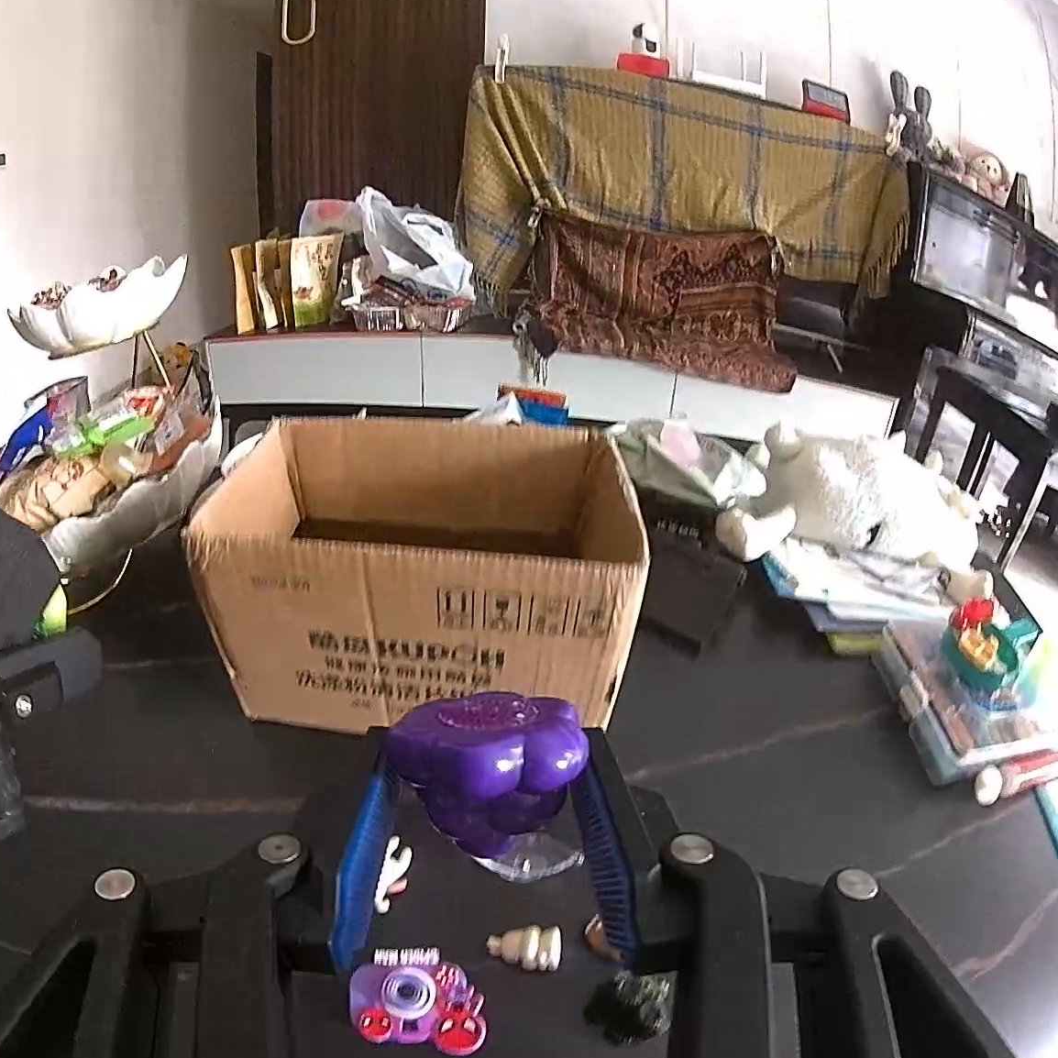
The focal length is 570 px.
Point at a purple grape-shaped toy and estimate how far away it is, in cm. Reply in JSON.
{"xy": [492, 765], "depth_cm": 9.2}
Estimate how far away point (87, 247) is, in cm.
174.5
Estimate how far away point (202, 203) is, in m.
2.418
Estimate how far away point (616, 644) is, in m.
0.273
